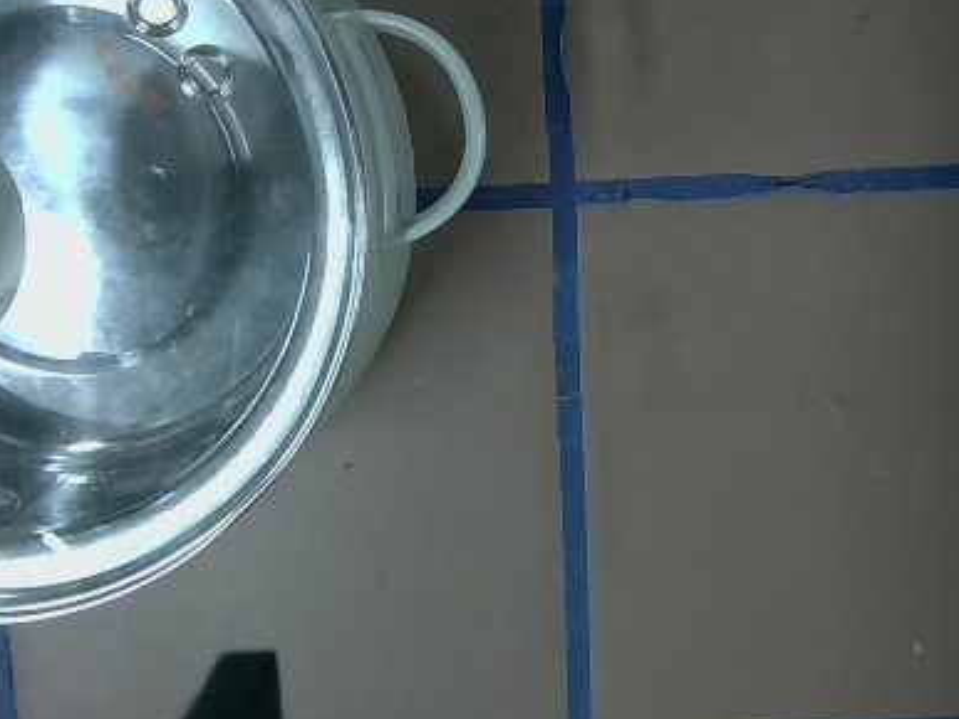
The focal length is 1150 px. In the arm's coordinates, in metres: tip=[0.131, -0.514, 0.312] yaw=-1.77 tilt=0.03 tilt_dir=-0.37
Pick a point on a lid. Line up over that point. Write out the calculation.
Lid: at (55, 221)
Going straight down, the gripper lands at: (566, 346)
Gap right in the picture ≈ -0.182 m
Gap up in the picture ≈ 0.057 m
Picture right, in the arm's axes = (cos(yaw), sin(yaw)) = (cos(-1.77), sin(-1.77)) = (-0.198, -0.980)
Picture up, in the arm's axes = (-sin(yaw), cos(yaw)) = (0.980, -0.198)
Move = gap right * picture right + gap up * picture up = -0.182 * (-0.198, -0.980) + 0.057 * (0.980, -0.198) = (0.092, 0.167) m
Target = tip + move = (0.131, -0.514) + (0.092, 0.167) = (0.223, -0.347) m
Distance to move = sqrt(0.092^2 + 0.167^2) = 0.191 m
Already lined up (within 0.02 m)? 0.191 >= 0.02, so no
